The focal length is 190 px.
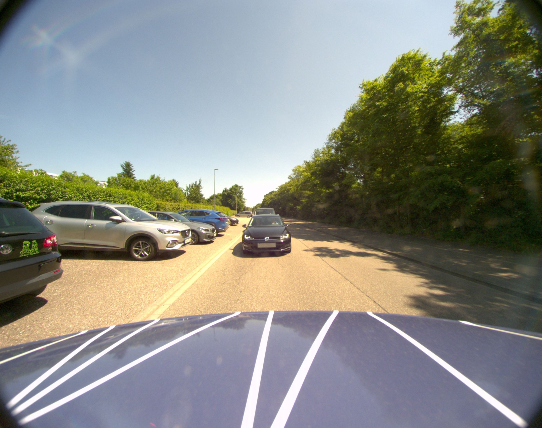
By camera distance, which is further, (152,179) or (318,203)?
(318,203)

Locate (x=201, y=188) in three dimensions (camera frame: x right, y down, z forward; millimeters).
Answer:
(-11898, -4708, 32064)

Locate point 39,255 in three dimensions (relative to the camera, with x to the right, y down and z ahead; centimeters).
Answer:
(-334, 57, 274)

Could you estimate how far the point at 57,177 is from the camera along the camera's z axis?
3318cm

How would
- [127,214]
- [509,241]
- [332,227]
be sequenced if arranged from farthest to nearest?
[332,227], [509,241], [127,214]

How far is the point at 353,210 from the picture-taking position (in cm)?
2249

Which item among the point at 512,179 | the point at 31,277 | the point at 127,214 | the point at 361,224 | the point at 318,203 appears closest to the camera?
the point at 31,277

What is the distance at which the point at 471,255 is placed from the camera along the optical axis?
289 inches

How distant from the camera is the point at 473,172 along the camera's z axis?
9.68 meters

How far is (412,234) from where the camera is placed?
493 inches

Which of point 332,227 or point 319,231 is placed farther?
point 332,227

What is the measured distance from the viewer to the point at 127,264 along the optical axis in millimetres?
5706

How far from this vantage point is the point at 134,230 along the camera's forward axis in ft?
17.7

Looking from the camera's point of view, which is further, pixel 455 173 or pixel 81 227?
pixel 455 173

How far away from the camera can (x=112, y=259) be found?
609 cm

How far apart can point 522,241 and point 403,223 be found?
7.41 meters

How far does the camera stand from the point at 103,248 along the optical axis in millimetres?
5280

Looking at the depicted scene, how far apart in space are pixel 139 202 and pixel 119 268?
29.3ft

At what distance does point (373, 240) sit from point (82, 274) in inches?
503

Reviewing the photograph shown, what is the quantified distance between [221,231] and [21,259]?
8930mm

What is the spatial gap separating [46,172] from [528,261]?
170ft

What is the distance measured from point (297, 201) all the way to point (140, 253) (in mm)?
42388

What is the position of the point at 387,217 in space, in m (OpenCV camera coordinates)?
(9.82, 0.15, 16.13)
